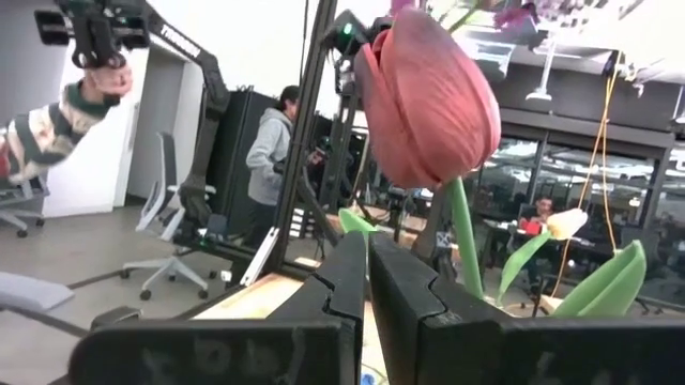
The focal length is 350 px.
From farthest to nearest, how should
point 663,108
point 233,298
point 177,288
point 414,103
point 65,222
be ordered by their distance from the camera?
1. point 663,108
2. point 65,222
3. point 177,288
4. point 233,298
5. point 414,103

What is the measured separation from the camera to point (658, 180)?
3.932m

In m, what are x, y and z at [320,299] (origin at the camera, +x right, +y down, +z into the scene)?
(-0.004, 0.020, 0.064)

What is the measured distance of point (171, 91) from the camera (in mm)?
4197

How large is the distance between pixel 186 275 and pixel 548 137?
13.831ft

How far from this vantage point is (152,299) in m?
2.331

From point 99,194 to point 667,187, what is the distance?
20.790 ft

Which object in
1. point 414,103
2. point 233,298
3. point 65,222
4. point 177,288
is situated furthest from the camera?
point 65,222

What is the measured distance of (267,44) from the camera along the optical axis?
3.990 m

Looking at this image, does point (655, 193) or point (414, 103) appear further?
point (655, 193)

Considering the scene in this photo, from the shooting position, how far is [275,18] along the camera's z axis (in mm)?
3953

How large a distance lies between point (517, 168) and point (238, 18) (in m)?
3.811

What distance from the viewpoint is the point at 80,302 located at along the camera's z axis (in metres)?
2.118

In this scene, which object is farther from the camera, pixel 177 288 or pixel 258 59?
pixel 258 59

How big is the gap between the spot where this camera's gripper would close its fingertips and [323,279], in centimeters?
3.9

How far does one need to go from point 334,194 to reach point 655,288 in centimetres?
408.3

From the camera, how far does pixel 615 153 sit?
4.031 metres

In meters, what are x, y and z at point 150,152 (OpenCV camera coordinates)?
(-2.295, -0.450, 4.173)

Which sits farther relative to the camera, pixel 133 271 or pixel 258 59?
pixel 258 59

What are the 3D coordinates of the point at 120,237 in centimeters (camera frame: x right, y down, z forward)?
(-214.4, 47.1, 335.9)

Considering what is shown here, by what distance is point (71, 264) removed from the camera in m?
2.589

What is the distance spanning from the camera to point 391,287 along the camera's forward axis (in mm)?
74

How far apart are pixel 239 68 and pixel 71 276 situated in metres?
2.709

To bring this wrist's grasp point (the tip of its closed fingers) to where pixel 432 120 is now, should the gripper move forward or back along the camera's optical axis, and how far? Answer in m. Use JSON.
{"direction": "back", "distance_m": 0.025}

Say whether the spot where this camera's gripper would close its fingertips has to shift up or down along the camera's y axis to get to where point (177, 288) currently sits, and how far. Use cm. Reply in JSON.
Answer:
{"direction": "down", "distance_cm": 71.1}

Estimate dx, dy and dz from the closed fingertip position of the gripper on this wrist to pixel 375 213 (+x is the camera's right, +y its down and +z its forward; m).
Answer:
(0.197, 0.124, 1.986)

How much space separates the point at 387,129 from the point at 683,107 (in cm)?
547.2
